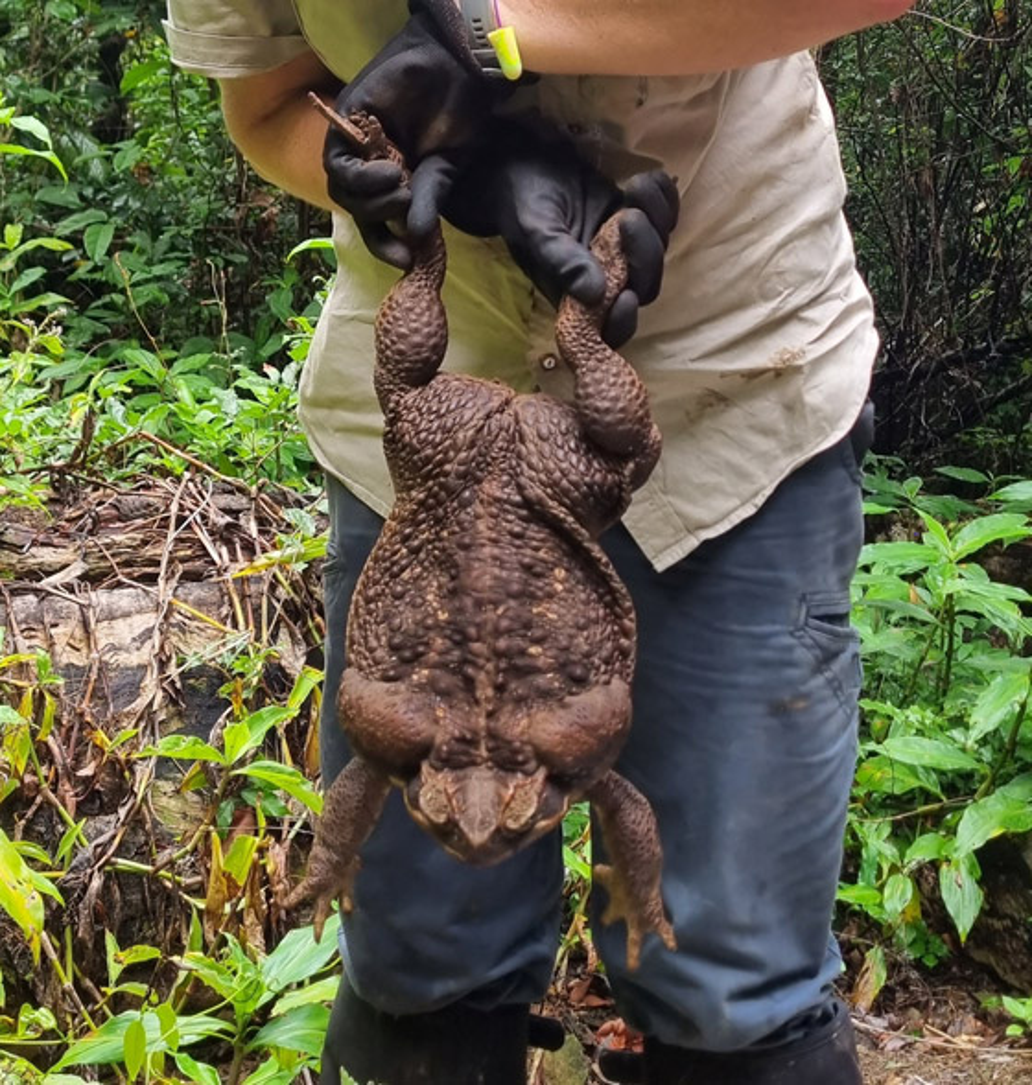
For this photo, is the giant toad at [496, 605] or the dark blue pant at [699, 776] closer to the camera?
Closer: the giant toad
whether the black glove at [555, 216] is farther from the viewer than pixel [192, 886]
nope
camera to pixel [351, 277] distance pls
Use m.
The camera is 1.425 metres from pixel [351, 277].
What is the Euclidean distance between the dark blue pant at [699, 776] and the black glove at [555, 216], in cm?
40.9 centimetres or so.
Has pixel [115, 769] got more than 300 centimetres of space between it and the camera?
nope
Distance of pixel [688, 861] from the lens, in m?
About 1.340 metres.
